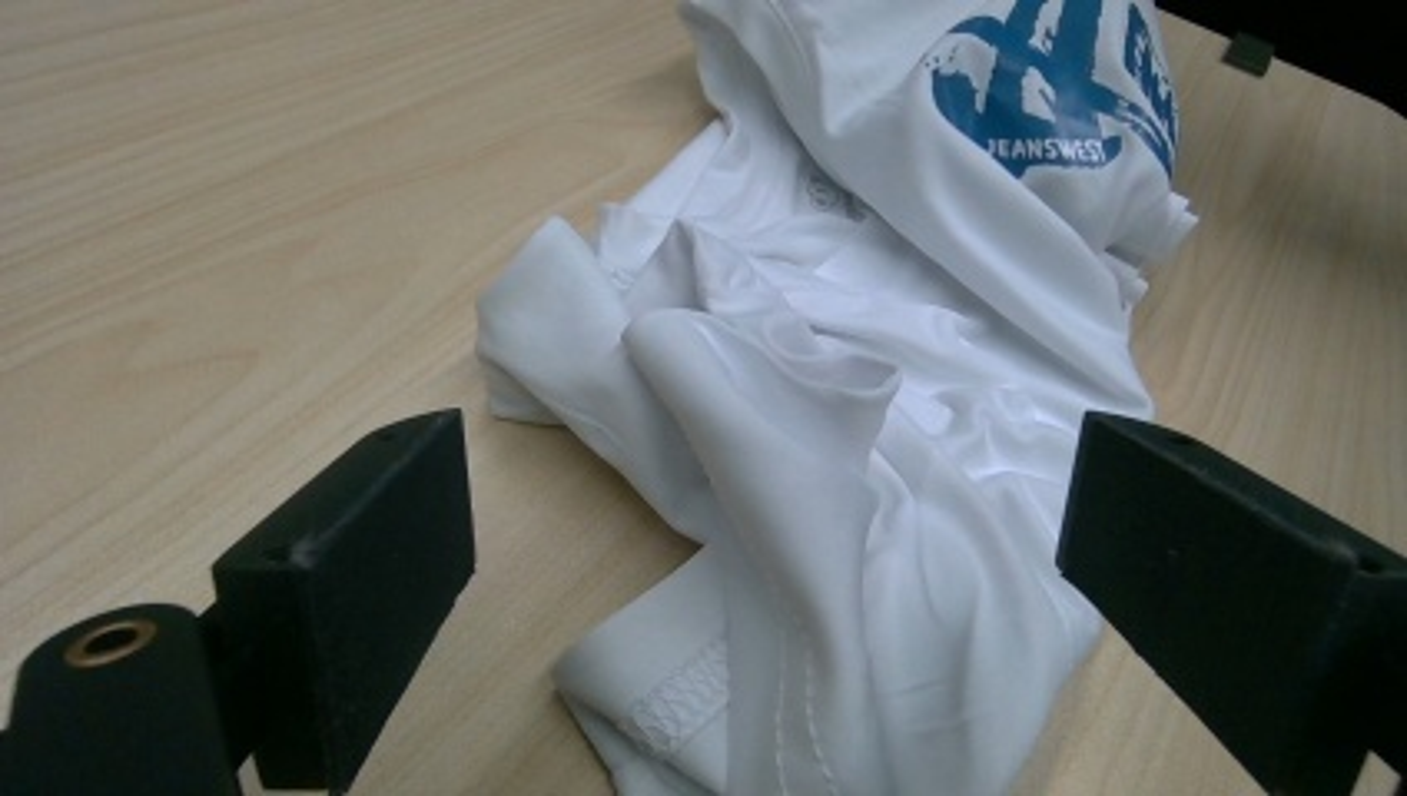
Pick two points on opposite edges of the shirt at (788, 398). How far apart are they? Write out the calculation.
True size ~ 15.2 cm
Edges: (489, 398), (1149, 398)
Apparent size = 1149 - 489 = 660 px
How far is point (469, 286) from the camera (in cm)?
17.2
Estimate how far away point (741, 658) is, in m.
0.108
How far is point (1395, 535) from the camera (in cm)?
17.5
